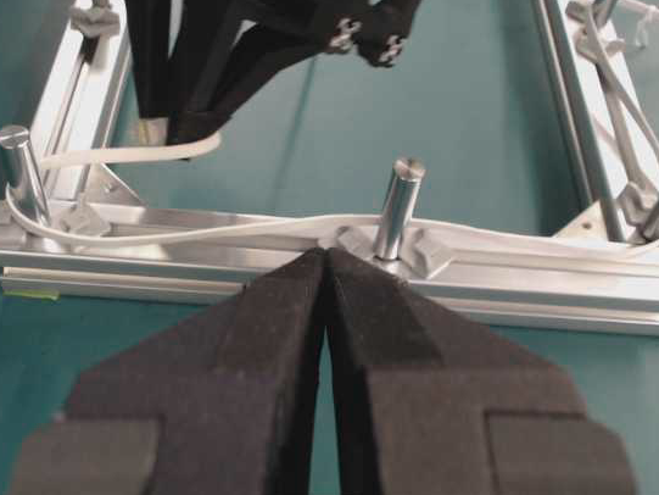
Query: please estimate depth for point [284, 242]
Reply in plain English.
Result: The camera is 33.6 centimeters from point [284, 242].
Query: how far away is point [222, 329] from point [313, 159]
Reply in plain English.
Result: Best guess: 30.6 centimeters.
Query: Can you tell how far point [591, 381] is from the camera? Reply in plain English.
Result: Approximately 33.8 centimeters.
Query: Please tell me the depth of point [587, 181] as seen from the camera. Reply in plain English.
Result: It's about 39.7 centimeters away.
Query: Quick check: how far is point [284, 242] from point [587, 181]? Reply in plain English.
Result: Estimated: 16.5 centimeters.
